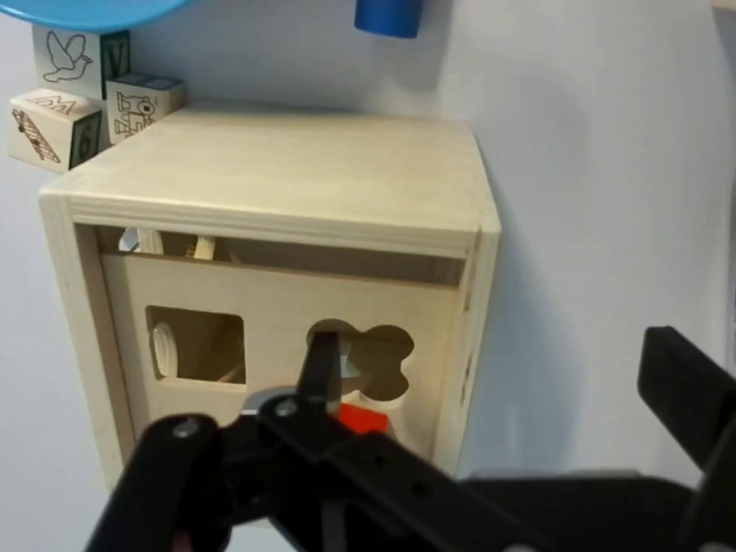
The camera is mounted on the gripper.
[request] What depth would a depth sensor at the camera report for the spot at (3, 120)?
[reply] 314 mm
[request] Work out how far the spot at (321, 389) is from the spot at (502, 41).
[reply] 213 mm
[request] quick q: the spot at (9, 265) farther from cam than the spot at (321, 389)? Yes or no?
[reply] yes
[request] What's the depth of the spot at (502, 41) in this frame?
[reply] 269 mm
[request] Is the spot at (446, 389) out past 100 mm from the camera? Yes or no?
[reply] yes
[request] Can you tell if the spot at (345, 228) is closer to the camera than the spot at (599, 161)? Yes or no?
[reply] yes
